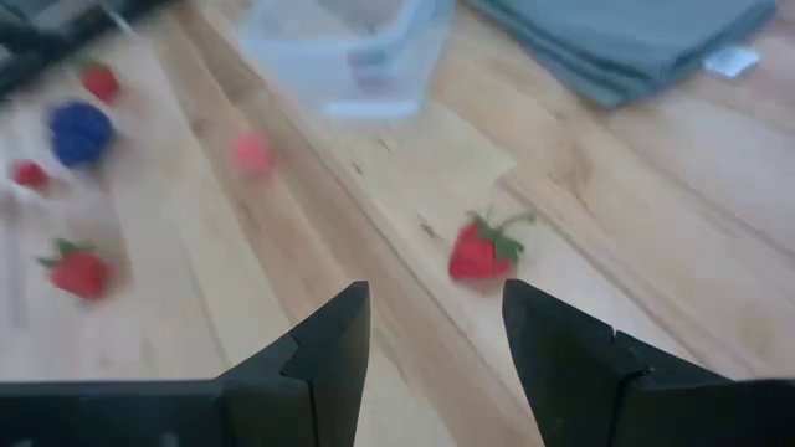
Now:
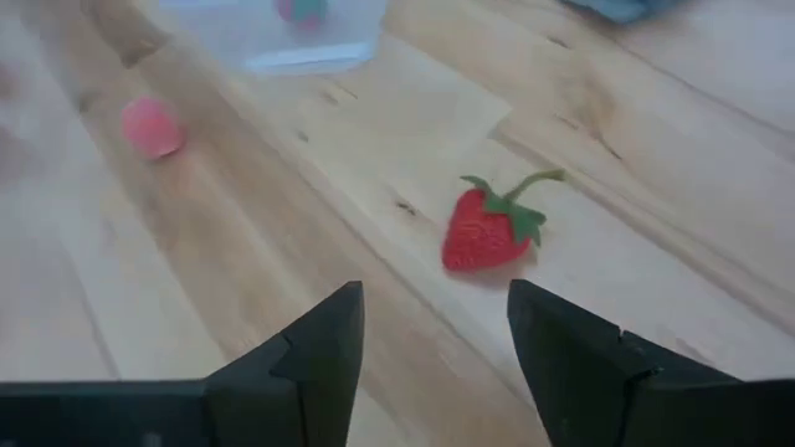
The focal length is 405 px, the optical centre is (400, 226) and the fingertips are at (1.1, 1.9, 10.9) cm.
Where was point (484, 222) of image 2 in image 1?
[477, 246]
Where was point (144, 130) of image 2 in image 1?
[246, 156]
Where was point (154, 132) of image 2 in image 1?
[253, 158]
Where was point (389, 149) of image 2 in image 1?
[421, 186]
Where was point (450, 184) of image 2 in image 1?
[460, 215]
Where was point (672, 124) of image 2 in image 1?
[631, 188]
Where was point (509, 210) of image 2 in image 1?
[496, 239]
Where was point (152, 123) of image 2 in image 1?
[252, 151]
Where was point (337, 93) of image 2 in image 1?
[387, 139]
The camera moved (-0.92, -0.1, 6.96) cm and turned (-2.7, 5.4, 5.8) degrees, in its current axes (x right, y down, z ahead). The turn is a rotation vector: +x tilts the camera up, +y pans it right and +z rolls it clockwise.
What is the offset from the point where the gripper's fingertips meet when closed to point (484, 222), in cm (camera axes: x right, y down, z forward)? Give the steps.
In image 1: (477, 246)
Lens distortion: small
Corrected for the turn = (477, 246) rotated by (2.7, -5.4, -5.8) degrees = (439, 221)
Shift in x = 439 - 484 = -45 px
Pixels from centre = 439 - 400 = 39 px
Depth = (focal length · move right - pixels from centre · move ahead) / shift = (405 · (-0.92) - 39 · 6.96) / (-45) = (-372.6 - 271.44) / (-45) = -644.04 / (-45) = 14.3 cm
Right of the camera = (x - centre x) · depth / focal length = (484 - 400) · 14.3 / 405 = 3.0 cm
Down from the camera = (y - centre y) · depth / focal length = (222 - 226) · 14.3 / 405 = -0.1 cm
Offset = (right, down, depth) - fingertips = (3.0, -0.1, 14.3) - (1.1, 1.9, 10.9) = (1.9, -2.0, 3.4) cm
Is that point where the fingertips would close? no
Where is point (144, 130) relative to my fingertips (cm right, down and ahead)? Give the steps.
In image 1: (246, 156)
Lens distortion: small
Corrected for the turn = (246, 156) rotated by (2.7, -5.4, -5.8) degrees = (191, 152)
Shift in x = 191 - 144 = 47 px
Pixels from centre = 191 - 400 = -209 px
Depth = (focal length · move right - pixels from centre · move ahead) / shift = (405 · (-0.92) - (-209) · 6.96) / 47 = (-372.6 - (-1454.64)) / 47 = 1082.04 / 47 = 23.0 cm
Right of the camera ≈ -14.7 cm
Down from the camera ≈ -5.5 cm
Offset = (right, down, depth) - fingertips = (-14.7, -5.5, 23.0) - (1.1, 1.9, 10.9) = (-15.8, -7.4, 12.1) cm
Is that point where the fingertips would close? no
